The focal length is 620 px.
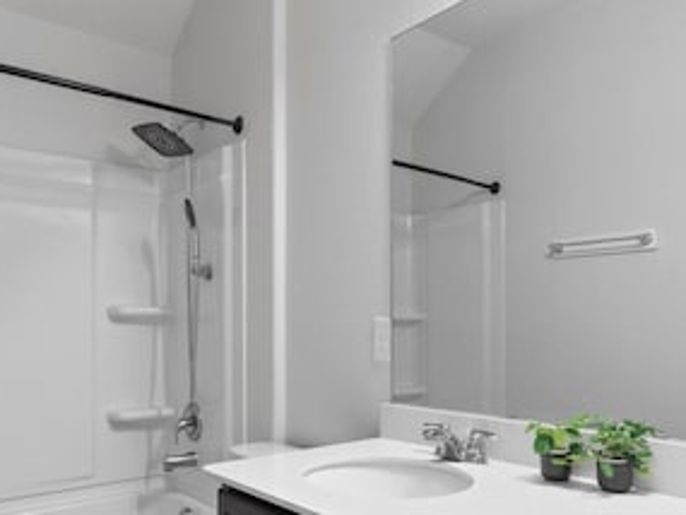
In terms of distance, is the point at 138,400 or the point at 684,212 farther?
the point at 138,400

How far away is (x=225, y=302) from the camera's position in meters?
2.44

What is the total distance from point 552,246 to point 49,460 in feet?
7.25

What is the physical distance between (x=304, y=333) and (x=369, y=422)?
41 centimetres

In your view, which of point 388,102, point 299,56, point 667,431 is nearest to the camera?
point 667,431

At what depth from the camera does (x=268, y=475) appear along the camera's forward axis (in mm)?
1356

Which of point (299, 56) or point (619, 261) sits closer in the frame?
point (619, 261)

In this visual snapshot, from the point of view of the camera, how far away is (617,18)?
1.32 m

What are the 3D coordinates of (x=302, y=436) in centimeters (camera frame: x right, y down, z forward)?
(-13, 62, 207)

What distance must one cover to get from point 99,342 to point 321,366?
1.24 meters

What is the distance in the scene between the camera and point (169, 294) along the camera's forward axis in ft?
9.58

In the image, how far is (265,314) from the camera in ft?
7.32

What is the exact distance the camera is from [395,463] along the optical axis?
1492 mm

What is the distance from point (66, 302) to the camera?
270cm

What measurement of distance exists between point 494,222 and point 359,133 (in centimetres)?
58

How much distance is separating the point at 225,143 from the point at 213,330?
75 centimetres

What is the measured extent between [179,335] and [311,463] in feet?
4.98

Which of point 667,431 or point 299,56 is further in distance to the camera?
point 299,56

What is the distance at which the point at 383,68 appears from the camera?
6.16ft

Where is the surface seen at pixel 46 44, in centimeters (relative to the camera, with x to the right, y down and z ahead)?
(-121, -86, 276)

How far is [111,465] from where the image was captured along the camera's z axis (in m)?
2.69

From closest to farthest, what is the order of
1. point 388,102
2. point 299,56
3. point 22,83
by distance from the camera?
point 388,102 < point 299,56 < point 22,83

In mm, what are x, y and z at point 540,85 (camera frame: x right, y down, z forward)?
(474, -399, 1474)
